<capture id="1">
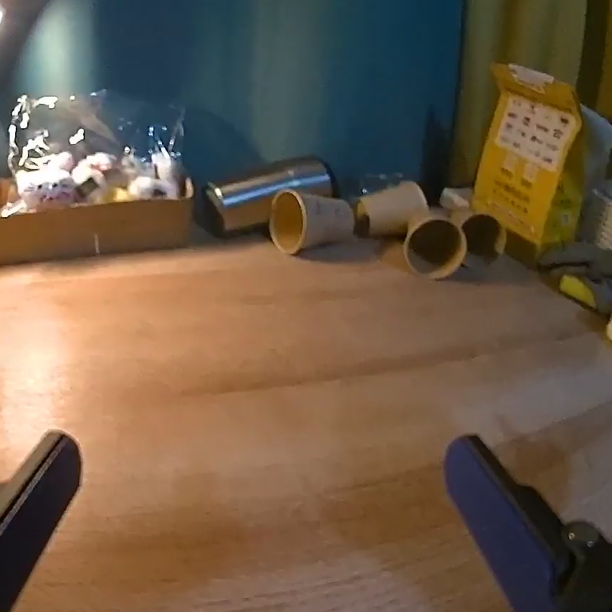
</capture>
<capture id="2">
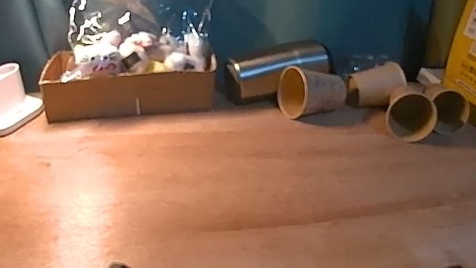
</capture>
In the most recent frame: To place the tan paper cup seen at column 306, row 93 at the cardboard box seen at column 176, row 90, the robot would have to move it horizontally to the left in the image.
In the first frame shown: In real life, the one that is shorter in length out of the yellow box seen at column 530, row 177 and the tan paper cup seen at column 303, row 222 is the tan paper cup.
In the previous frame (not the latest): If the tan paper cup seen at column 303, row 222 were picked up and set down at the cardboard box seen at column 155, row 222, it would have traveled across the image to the left.
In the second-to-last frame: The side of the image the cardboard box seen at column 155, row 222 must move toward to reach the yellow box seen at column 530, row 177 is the right.
